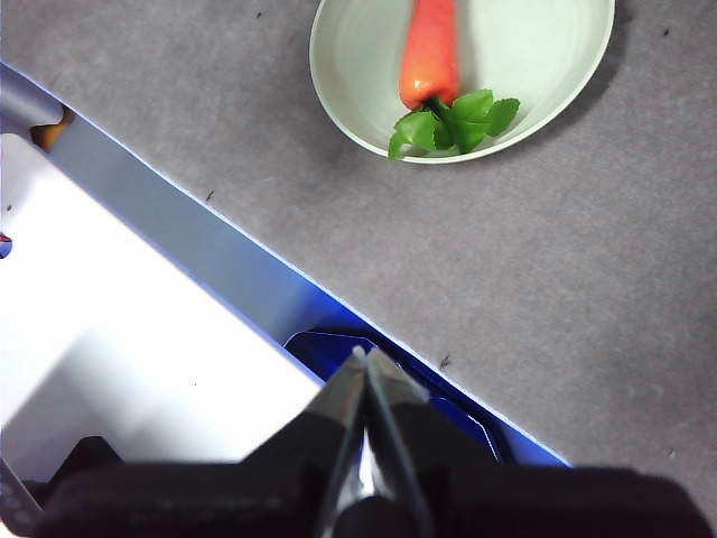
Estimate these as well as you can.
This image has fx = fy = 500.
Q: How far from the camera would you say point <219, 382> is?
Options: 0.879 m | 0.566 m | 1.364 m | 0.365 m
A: 0.365 m
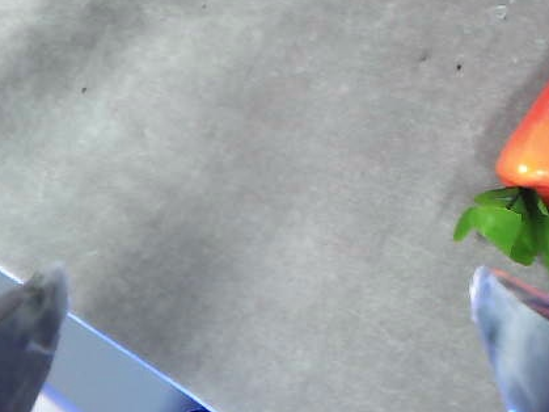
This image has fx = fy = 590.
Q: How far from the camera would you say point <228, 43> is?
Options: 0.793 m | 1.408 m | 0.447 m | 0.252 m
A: 0.447 m
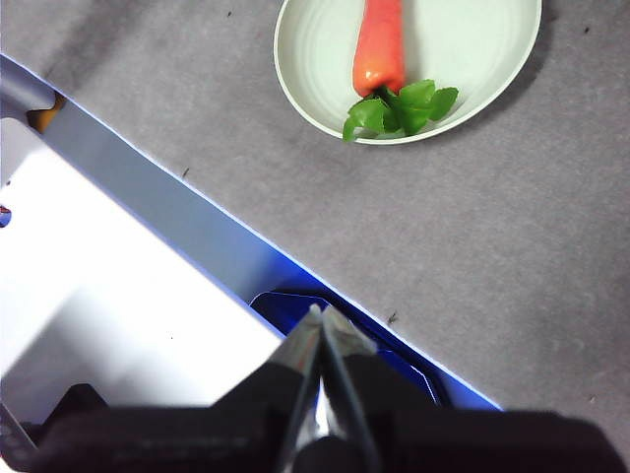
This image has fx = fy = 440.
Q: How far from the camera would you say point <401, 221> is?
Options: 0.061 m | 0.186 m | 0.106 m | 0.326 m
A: 0.326 m
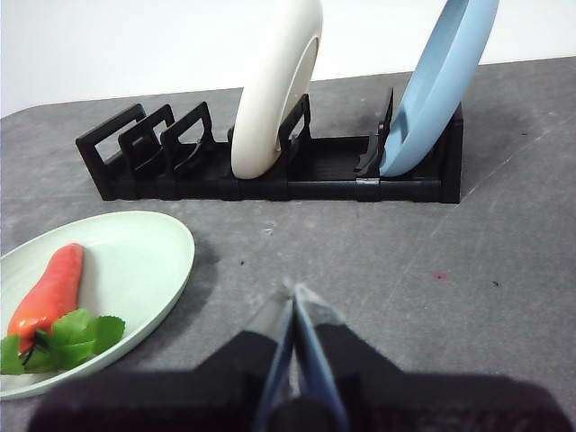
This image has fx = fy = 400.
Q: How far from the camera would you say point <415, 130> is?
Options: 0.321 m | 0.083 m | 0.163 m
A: 0.321 m
